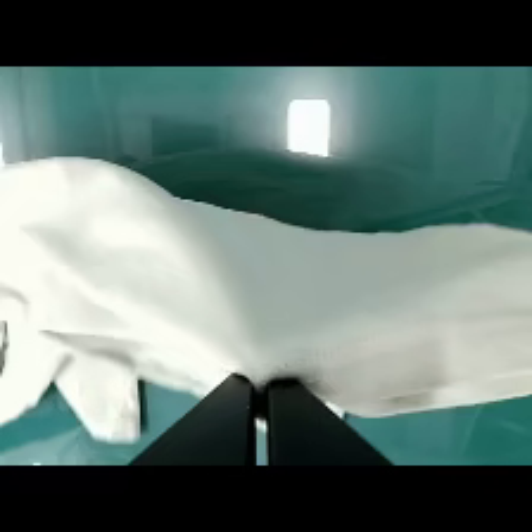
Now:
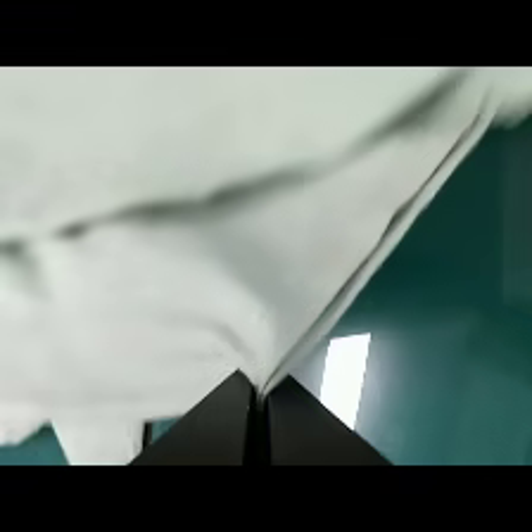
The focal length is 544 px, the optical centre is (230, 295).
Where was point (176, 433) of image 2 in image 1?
on the gripper
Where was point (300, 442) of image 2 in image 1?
on the gripper
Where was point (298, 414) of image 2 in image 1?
on the gripper
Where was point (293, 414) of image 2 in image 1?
on the gripper
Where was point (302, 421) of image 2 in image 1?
on the gripper
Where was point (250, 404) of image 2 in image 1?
on the gripper
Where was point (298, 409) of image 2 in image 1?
on the gripper
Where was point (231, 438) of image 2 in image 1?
on the gripper
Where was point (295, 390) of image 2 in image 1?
on the gripper
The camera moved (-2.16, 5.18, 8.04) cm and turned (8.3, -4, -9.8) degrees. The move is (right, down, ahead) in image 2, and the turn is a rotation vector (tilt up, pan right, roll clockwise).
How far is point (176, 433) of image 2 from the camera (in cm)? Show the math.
Same point in image 1: it moves with the camera, so can't triangulate
Depth by eye ≈ 11.8 cm
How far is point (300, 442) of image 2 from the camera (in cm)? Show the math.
Same point in image 1: it moves with the camera, so can't triangulate
Depth by eye ≈ 11.5 cm
